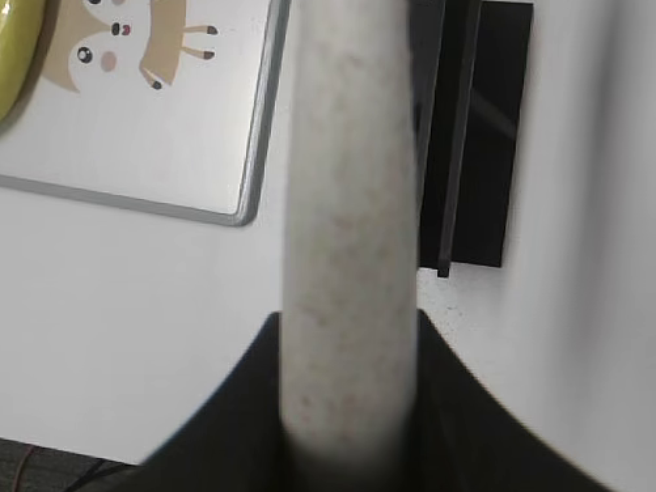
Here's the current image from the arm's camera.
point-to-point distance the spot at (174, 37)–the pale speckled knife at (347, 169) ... 37 cm
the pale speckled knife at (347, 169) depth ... 8 cm
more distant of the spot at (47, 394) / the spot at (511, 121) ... the spot at (47, 394)
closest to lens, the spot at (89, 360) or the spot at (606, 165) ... the spot at (606, 165)
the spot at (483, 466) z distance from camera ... 7 cm
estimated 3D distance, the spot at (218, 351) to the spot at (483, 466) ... 37 cm
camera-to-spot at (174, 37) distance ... 42 cm
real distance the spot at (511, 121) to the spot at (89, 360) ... 32 cm
